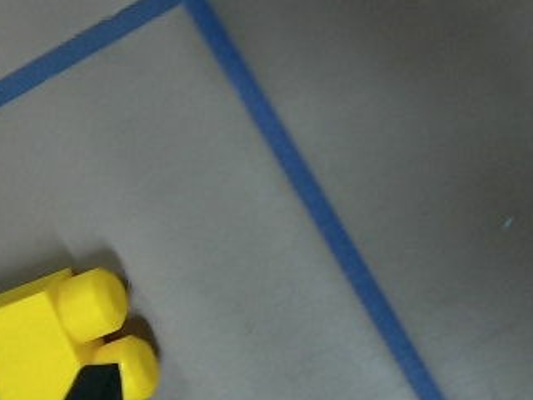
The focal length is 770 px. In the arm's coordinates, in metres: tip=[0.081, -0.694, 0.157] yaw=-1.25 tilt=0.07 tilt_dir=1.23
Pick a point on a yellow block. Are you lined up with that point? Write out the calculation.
Yellow block: at (40, 330)
Going straight down, the gripper lands at: (356, 207)
Error right in the image ≈ -0.125 m
Error up in the image ≈ -0.042 m
Image right, in the arm's axes = (cos(yaw), sin(yaw)) = (cos(-1.25), sin(-1.25)) = (0.315, -0.949)
Image up, in the arm's axes = (-sin(yaw), cos(yaw)) = (0.949, 0.315)
Move = error right × image right + error up × image up = -0.125 × (0.315, -0.949) + (-0.042) × (0.949, 0.315) = (-0.079, 0.105) m
Goal = tip + move = (0.081, -0.694) + (-0.079, 0.105) = (0.002, -0.589) m
Length of the move = √((-0.079)² + 0.105²) = 0.131 m
Lined up (within 0.02 m)? 0.131 ≥ 0.02, so no
